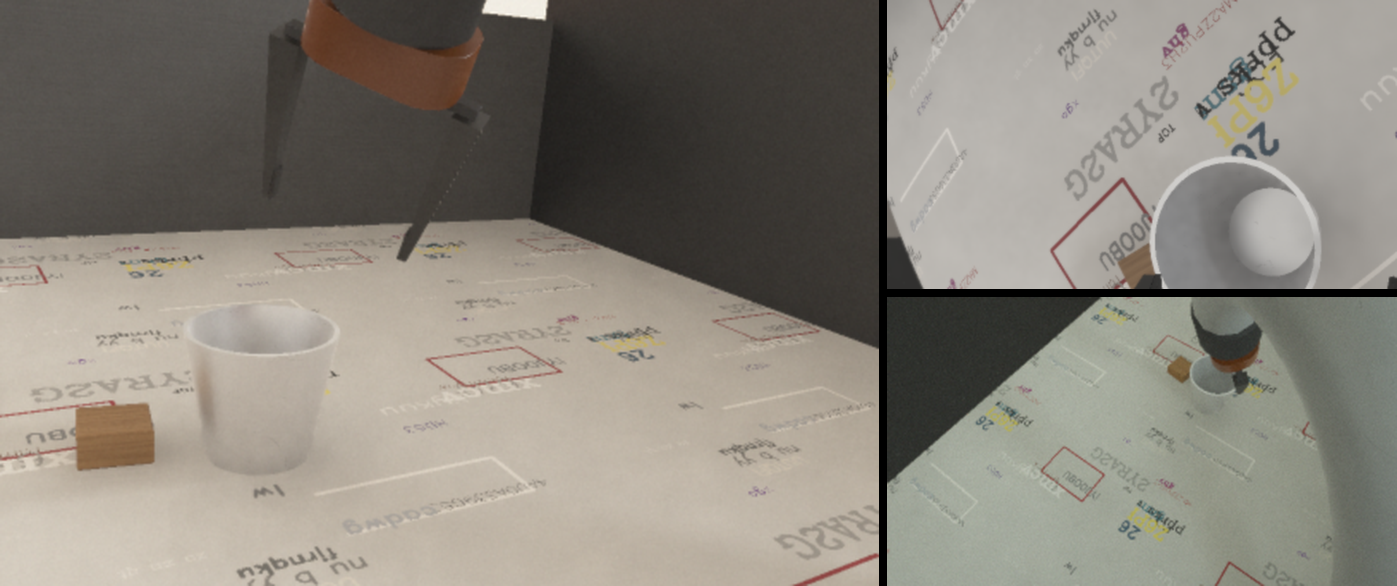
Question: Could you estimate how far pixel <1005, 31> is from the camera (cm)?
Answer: around 43.4 centimeters

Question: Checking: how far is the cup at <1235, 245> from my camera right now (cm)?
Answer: around 30.1 centimeters

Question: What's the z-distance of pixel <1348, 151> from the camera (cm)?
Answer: around 27.2 centimeters

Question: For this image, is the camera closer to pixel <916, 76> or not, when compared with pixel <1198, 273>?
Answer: nope

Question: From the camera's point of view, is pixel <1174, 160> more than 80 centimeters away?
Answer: nope

